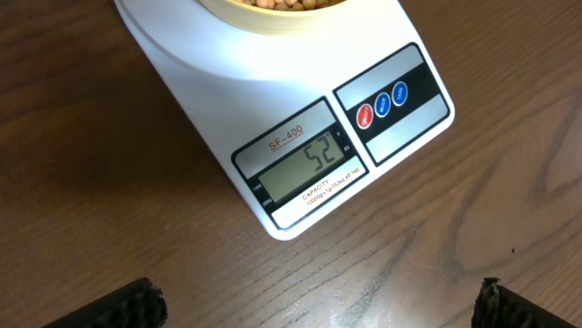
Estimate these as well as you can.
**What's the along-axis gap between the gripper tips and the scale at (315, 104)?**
12.7 cm

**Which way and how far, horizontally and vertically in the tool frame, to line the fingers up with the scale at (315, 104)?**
left 0.3 cm and up 2.8 cm

